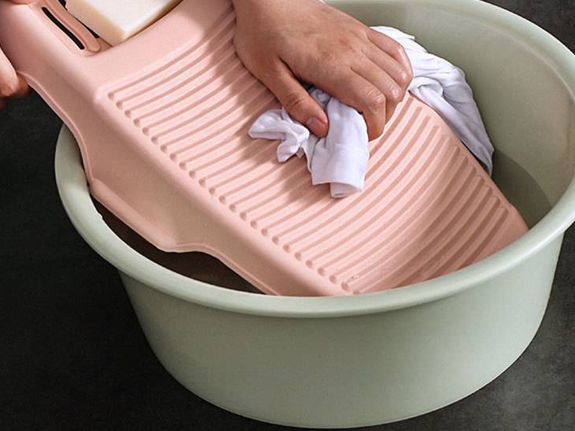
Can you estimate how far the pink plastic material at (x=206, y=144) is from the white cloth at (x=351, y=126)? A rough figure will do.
approximately 0.1 m
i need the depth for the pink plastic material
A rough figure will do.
approximately 1.3 m
